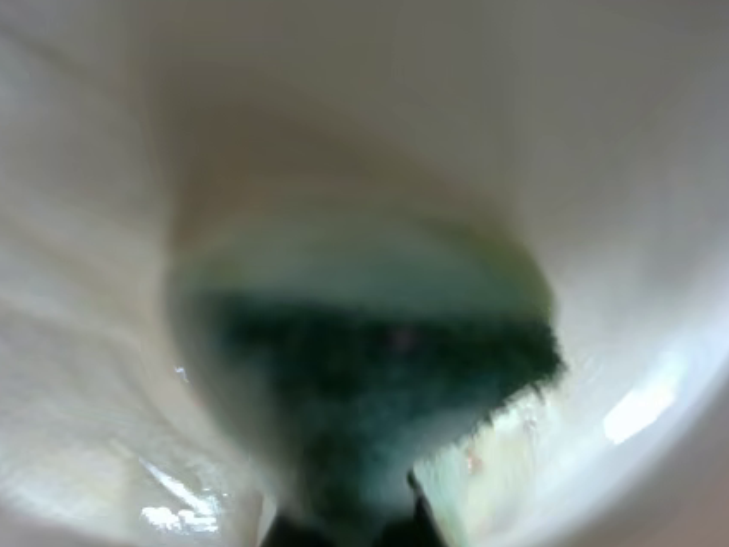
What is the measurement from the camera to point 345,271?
0.080m

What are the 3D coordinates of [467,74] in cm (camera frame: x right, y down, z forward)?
(1.3, -2.6, 7.2)

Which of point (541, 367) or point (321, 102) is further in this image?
point (541, 367)

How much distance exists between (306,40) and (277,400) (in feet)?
0.167

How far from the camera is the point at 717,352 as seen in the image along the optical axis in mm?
107

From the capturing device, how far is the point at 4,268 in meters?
0.073

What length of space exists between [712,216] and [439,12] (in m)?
0.058

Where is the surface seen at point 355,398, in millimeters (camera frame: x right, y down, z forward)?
(-1, 19, 86)

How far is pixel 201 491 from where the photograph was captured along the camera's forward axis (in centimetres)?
9.5

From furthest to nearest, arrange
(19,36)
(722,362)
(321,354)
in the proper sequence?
(722,362), (321,354), (19,36)

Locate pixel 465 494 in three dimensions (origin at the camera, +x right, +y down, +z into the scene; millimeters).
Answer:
(19, 42, 106)

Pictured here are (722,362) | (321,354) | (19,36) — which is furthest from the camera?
(722,362)

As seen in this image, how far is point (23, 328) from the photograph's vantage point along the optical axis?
0.077 meters

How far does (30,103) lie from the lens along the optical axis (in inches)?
2.56

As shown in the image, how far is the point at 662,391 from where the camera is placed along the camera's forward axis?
0.109m

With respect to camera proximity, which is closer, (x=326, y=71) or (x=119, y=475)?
(x=326, y=71)

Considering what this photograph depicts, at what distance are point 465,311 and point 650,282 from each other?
3.5 cm

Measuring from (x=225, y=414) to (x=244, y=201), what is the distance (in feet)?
0.113

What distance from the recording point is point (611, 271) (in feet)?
0.302

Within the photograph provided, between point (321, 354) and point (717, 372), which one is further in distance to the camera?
point (717, 372)

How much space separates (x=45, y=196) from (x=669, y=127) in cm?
8.8

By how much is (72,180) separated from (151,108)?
0.047 ft

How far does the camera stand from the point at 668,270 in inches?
3.73
